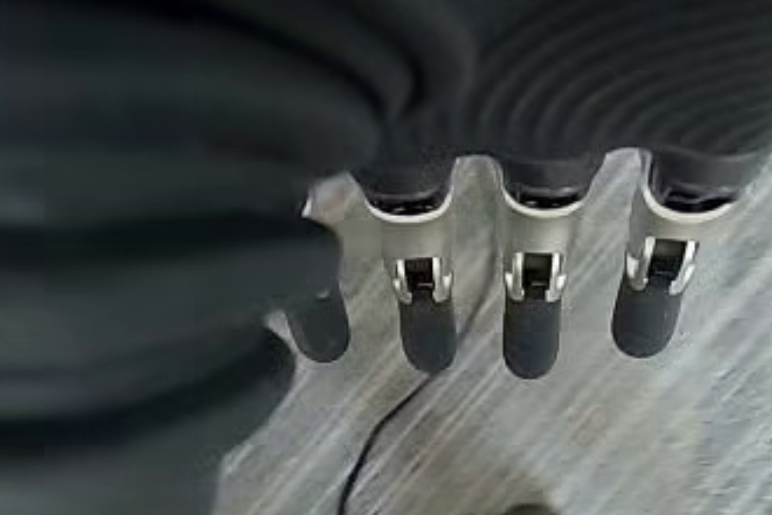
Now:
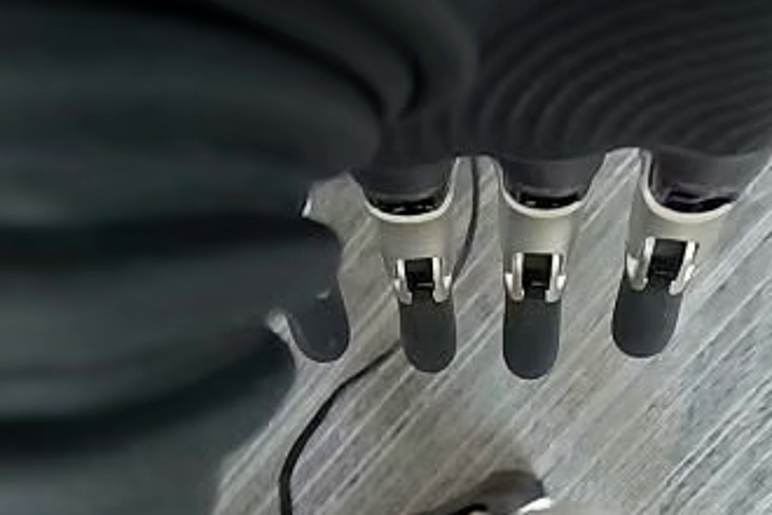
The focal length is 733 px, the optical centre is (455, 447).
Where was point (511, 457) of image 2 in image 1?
[528, 491]
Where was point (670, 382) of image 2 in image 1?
[683, 416]
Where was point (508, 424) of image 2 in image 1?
[525, 459]
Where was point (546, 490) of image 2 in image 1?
out of view
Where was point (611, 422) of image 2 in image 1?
[627, 455]
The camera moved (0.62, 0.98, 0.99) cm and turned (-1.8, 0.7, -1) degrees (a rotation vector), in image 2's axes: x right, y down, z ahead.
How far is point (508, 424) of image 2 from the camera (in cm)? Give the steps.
Match in image 1: (525, 459)
Lens distortion: small
Corrected for the turn = (525, 459) rotated by (1.8, -0.7, 1) degrees = (516, 437)
Disparity in y = 437 - 424 = 13 px
Pixels from centre = 437 - 447 = -10 px
Depth = (focal length * move down - pixels from centre * move ahead) / disparity = (733 * 0.98 - (-10) * 0.99) / 13 = (718.34 - (-9.9)) / 13 = 728.24 / 13 = 56.0 cm
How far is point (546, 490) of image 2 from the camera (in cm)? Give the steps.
Match in image 1: out of view, so can't triangulate
Depth ~ 56.3 cm
